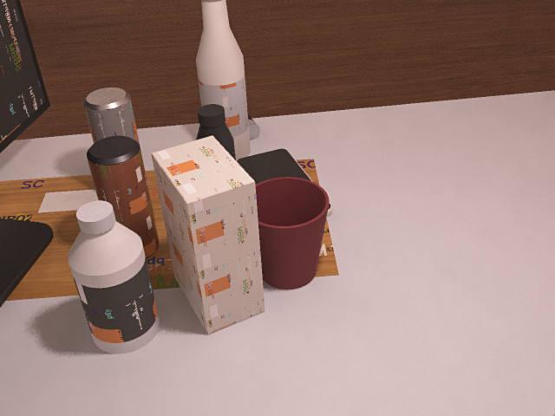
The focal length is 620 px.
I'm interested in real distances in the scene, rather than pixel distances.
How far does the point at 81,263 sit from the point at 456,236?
40.6 centimetres

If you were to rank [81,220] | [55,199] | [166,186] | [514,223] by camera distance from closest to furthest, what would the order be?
[81,220]
[166,186]
[514,223]
[55,199]

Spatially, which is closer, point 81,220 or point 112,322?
point 81,220

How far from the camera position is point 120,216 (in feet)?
2.086

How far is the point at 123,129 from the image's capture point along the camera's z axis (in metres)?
0.715

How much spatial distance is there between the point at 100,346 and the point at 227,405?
0.460 ft

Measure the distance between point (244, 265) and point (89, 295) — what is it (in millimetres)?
137

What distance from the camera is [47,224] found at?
0.742 metres

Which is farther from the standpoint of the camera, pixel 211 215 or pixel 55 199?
pixel 55 199

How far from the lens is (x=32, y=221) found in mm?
730

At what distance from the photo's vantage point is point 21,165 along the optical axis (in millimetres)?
853

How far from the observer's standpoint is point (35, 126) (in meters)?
2.434

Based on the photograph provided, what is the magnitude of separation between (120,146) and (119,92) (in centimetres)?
12.8

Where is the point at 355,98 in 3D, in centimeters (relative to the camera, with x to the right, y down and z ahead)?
(32.1, -44.8, 251.8)

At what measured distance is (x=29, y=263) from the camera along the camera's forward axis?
671 millimetres

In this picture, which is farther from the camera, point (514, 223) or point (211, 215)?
point (514, 223)

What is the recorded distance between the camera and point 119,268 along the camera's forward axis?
1.709 ft

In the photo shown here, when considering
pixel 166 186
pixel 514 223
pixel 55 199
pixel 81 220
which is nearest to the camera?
pixel 81 220

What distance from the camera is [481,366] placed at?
547 millimetres

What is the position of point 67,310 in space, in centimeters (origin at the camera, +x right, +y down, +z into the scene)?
(-21.3, 10.4, 62.4)

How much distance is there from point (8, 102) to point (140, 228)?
24.7 centimetres

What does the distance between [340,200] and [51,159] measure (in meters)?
0.412

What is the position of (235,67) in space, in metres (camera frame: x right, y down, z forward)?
(-0.052, -0.174, 0.762)
